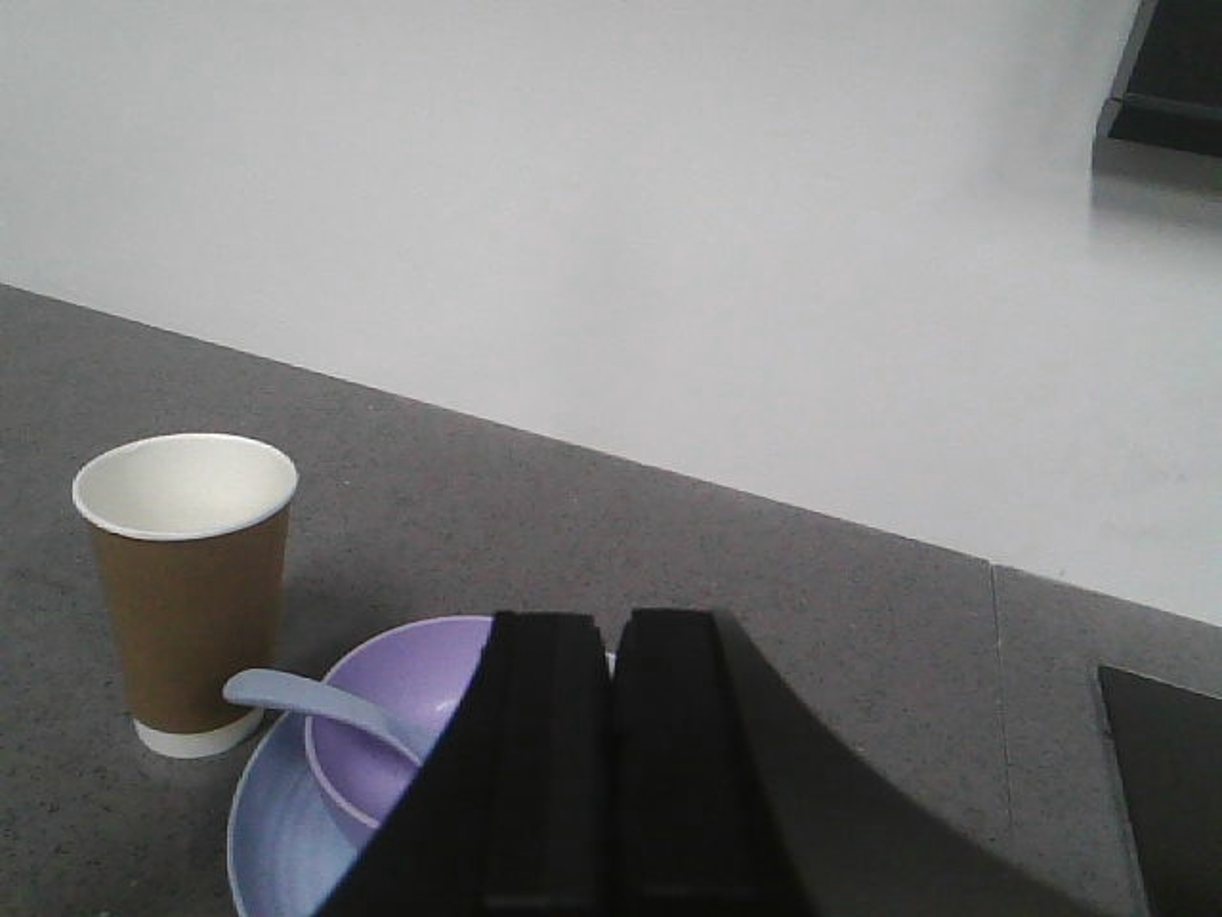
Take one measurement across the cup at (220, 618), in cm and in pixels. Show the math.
Actual size ≈ 14.6 cm
Endpoints: (171, 436), (251, 733)
Apparent size = √((251 - 171)² + (733 - 436)²) = 308 px
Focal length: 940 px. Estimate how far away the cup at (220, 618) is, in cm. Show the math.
Depth = focal length × actual size / apparent size = 940 × 14.6 / 308 = 44.6 cm
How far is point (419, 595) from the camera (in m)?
0.570
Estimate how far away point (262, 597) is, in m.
0.424
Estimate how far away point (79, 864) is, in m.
0.378
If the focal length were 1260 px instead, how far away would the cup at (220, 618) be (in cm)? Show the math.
Depth = focal length × actual size / apparent size = 1260 × 14.6 / 308 = 59.7 cm
